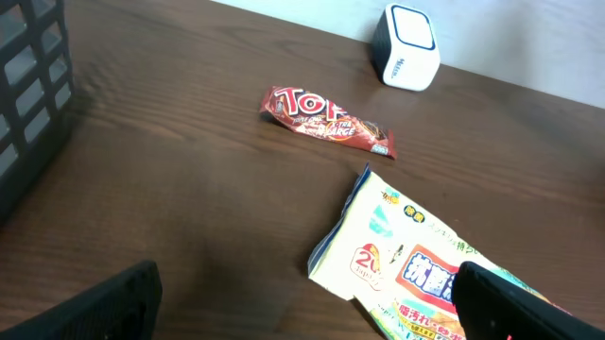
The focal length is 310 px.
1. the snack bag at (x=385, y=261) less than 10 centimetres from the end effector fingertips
no
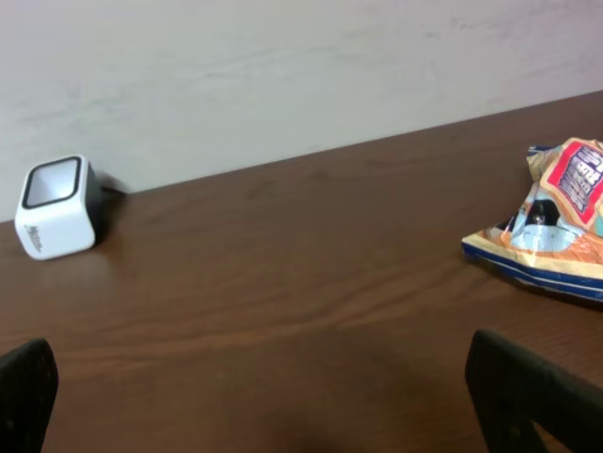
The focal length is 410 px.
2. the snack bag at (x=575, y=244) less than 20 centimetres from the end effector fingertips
no
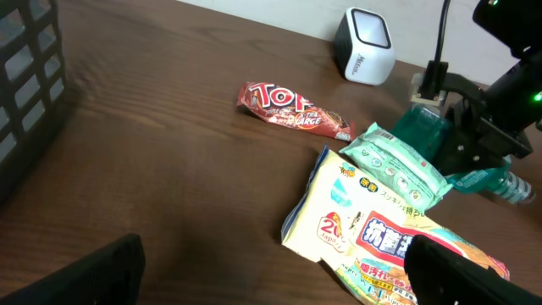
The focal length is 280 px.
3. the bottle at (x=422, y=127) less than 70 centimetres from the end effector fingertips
yes
